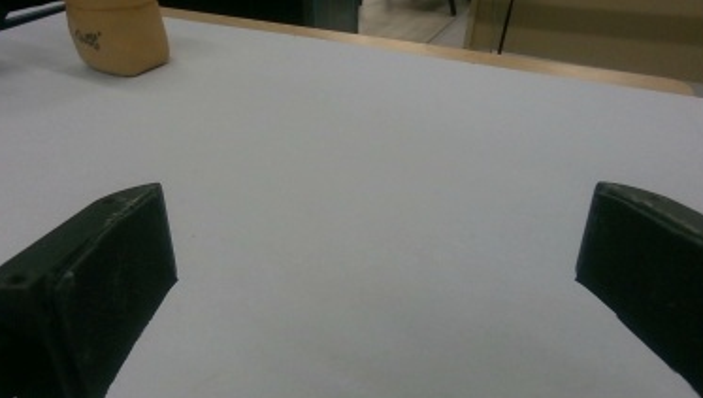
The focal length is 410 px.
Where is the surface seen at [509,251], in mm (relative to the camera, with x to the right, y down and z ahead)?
(78, 26, 201)

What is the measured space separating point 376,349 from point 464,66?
0.32 meters

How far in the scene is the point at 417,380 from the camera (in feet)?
0.49

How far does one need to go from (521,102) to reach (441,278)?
0.688 ft

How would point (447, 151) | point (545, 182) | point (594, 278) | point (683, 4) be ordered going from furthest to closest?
point (683, 4) → point (447, 151) → point (545, 182) → point (594, 278)

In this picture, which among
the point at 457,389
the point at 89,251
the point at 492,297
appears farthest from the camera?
the point at 492,297

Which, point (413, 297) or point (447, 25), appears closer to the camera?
point (413, 297)

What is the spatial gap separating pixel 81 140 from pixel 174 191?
10.3 centimetres

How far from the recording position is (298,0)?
1.53 m

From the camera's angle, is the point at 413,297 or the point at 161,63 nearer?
the point at 413,297

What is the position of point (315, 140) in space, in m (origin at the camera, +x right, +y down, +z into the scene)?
(-0.025, -0.041, 0.287)

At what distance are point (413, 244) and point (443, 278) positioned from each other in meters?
0.03

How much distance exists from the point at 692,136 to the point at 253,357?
1.067ft

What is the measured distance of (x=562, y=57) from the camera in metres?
1.43

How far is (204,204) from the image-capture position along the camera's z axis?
23.0 cm

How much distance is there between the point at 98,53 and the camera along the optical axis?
362mm

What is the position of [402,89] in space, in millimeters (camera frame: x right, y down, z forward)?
(44, -94, 354)

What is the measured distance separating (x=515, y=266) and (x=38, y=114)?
35.9 centimetres

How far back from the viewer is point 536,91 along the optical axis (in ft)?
1.16

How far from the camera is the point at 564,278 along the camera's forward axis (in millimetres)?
188

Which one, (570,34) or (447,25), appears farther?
(447,25)

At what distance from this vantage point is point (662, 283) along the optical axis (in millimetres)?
72

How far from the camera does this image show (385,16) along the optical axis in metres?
3.20
